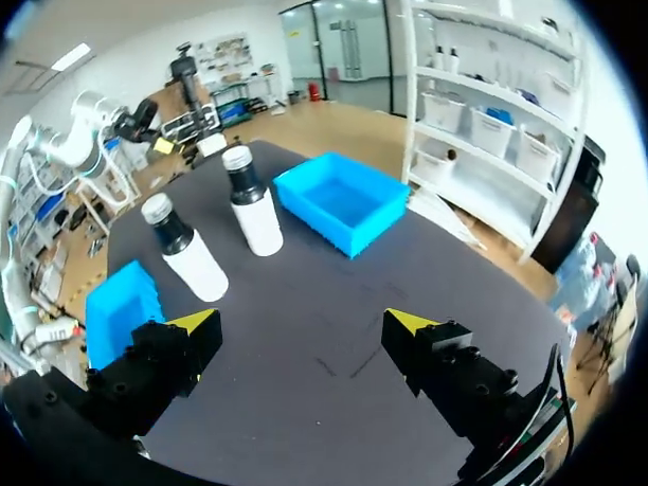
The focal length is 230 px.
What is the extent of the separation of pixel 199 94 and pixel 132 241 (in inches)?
135.49

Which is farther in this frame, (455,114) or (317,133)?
(317,133)

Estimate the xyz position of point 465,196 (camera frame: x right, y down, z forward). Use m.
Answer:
(0.999, -0.316, 1.327)

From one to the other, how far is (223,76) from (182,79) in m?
2.208

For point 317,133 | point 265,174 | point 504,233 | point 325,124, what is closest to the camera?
point 265,174

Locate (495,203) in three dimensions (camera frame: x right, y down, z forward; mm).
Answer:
(1243, -267, 1256)

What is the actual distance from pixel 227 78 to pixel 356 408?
16.070ft

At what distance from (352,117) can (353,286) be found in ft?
11.322

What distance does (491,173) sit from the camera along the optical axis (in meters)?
1.325

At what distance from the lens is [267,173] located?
611 millimetres

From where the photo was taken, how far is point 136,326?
0.949 ft

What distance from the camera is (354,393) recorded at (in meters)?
0.243

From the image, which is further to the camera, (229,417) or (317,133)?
(317,133)

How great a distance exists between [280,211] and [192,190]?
34.0 cm

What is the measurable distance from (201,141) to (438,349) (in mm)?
2770

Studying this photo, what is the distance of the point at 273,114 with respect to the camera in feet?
11.567

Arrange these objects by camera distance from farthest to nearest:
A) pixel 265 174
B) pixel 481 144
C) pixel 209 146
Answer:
pixel 209 146 > pixel 481 144 > pixel 265 174

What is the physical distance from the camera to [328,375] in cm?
26.2

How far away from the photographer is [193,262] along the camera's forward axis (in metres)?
0.271

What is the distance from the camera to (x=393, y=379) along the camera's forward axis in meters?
0.249

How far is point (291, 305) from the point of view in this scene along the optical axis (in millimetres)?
337

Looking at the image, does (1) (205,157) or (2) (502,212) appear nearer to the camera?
(2) (502,212)

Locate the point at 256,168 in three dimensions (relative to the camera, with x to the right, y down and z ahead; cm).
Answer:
(-20.4, -22.6, 63.7)
